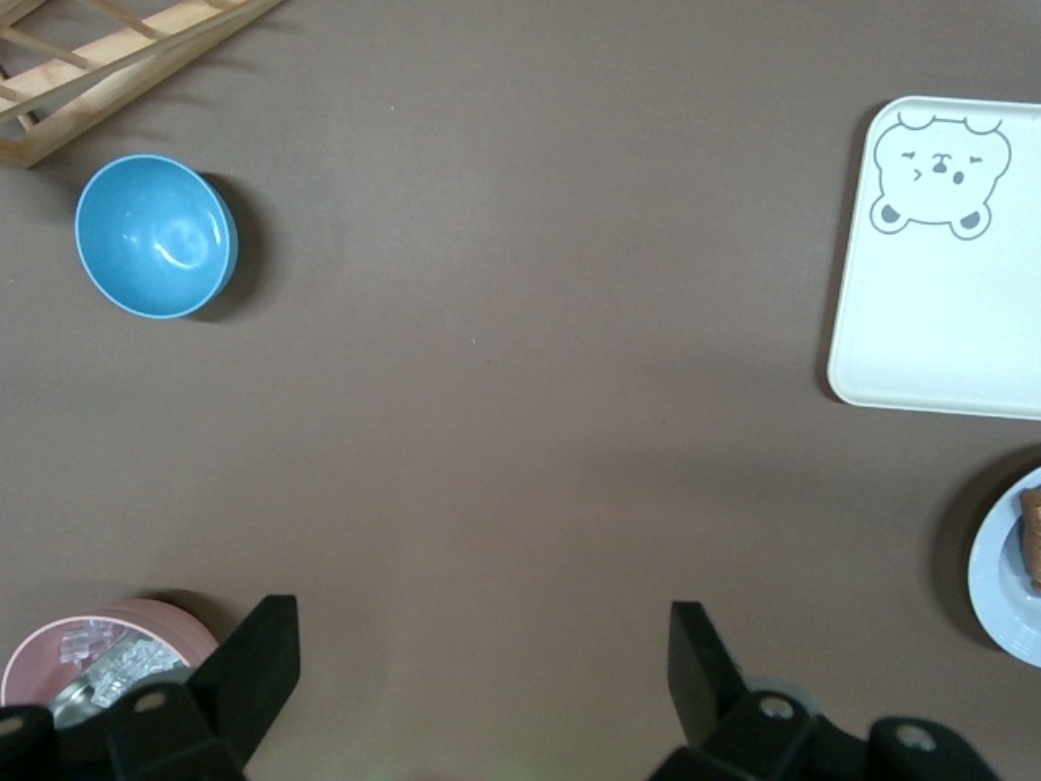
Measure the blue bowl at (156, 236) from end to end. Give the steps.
Real span ≈ 12.9 cm
Endpoints: (100, 289), (205, 184)
Span in the image = √((205 − 100)² + (289 − 184)²) = 148 px
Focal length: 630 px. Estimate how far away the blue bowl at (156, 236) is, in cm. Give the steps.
Distance from the camera = focal length × real span / span in the image = 630 × 12.9 / 148 = 54.9 cm
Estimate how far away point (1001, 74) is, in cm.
52.8
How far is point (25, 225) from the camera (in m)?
0.585
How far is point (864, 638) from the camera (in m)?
0.629
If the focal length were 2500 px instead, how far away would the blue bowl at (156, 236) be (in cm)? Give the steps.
Distance from the camera = focal length × real span / span in the image = 2500 × 12.9 / 148 = 217.9 cm
